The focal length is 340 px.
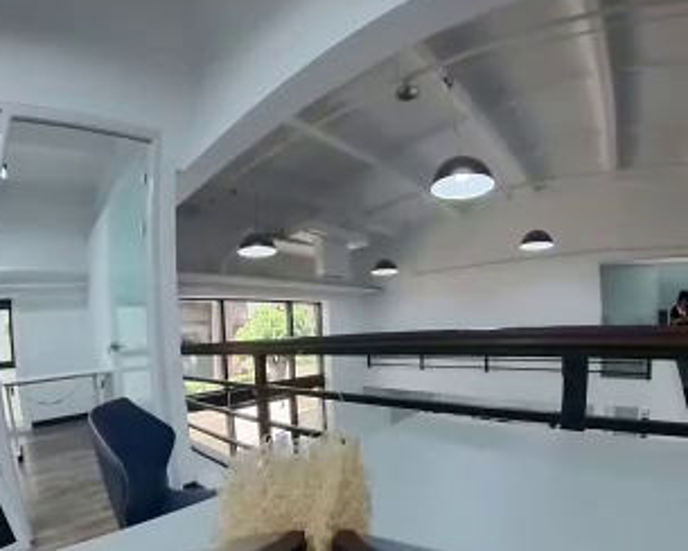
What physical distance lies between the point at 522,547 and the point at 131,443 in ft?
3.73

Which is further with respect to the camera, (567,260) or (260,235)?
(567,260)

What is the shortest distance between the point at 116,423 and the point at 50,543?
1341 millimetres

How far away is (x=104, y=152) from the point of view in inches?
78.30

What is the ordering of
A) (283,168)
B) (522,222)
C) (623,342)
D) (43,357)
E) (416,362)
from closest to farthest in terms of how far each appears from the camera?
(623,342)
(43,357)
(283,168)
(522,222)
(416,362)

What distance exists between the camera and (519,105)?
4.07 metres

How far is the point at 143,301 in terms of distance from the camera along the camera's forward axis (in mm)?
2049

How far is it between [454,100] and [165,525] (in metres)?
4.39

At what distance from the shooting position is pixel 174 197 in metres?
2.20

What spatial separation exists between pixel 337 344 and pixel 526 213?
19.792 feet

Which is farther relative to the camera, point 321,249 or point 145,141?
point 321,249

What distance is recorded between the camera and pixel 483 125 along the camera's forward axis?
13.819ft

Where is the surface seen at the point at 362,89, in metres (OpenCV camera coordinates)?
(0.199, -1.994, 3.605)

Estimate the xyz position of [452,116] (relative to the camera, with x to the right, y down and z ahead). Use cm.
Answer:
(132.7, -201.4, 419.2)

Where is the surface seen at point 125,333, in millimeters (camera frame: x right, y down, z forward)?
(-1630, 360, 2239)

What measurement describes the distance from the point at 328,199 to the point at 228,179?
1.94 metres

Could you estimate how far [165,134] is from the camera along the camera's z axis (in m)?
2.21

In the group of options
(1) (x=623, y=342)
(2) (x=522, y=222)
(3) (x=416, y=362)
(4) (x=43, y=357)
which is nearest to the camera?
(1) (x=623, y=342)

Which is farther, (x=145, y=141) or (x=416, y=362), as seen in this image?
(x=416, y=362)

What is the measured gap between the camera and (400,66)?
328.3cm

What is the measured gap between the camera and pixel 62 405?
11.254 ft

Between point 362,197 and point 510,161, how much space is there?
255.2cm

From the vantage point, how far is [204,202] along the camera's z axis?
541.9 cm
